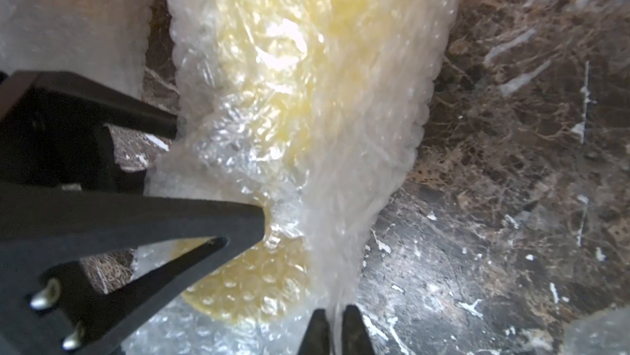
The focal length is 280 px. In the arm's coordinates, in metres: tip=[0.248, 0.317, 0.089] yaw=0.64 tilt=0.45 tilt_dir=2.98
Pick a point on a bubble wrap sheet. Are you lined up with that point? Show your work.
Bubble wrap sheet: pixel (61, 12)
Spot straight below the gripper: (377, 235)
Gap right in the image: about -0.150 m
Gap up in the image: about 0.112 m
Image right, in the arm's axes = (cos(yaw), sin(yaw)) = (cos(0.64), sin(0.64)) = (0.802, 0.597)
Image up, in the arm's axes = (-sin(yaw), cos(yaw)) = (-0.597, 0.802)
Move = gap right * image right + gap up * image up = -0.150 * (0.802, 0.597) + 0.112 * (-0.597, 0.802) = (-0.187, 0.000) m
New position = tip + move = (0.248, 0.317) + (-0.187, 0.000) = (0.061, 0.317) m
Distance to move = sqrt((-0.187)^2 + 0.000^2) = 0.187 m
Lined up (within 0.02 m)? 0.187 >= 0.02, so no
